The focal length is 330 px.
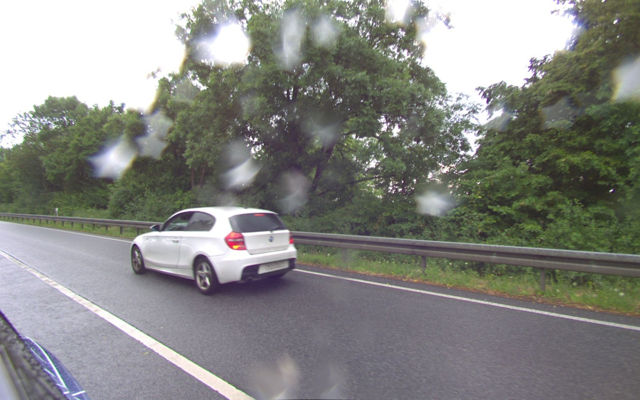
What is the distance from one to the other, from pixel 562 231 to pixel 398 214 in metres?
3.98

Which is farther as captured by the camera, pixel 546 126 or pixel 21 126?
pixel 21 126

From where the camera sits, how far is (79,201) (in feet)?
103

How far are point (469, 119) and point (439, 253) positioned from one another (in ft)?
23.2

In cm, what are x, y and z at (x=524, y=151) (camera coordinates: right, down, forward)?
(580, -129, 922)

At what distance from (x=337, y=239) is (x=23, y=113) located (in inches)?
1824

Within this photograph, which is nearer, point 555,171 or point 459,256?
point 459,256

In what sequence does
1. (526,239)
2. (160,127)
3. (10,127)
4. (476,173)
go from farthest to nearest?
(10,127) → (160,127) → (476,173) → (526,239)

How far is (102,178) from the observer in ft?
98.9

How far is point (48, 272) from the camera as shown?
292 inches

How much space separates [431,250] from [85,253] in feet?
33.6

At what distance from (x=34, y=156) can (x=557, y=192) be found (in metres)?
47.7

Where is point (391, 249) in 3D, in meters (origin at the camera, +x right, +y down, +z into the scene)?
(1.61, 1.03, 6.96)

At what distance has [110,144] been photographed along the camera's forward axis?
28357 millimetres

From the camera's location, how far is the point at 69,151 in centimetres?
3053

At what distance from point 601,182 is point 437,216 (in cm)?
400

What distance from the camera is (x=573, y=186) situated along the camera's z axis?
8.81m

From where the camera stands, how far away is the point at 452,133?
10.9 meters

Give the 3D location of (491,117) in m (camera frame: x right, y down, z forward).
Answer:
(5.80, -2.61, 10.92)

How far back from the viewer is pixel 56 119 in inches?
1283

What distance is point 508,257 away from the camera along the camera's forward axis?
18.5 ft

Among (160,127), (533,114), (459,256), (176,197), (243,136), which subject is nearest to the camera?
(459,256)

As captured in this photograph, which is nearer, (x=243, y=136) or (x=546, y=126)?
(x=546, y=126)
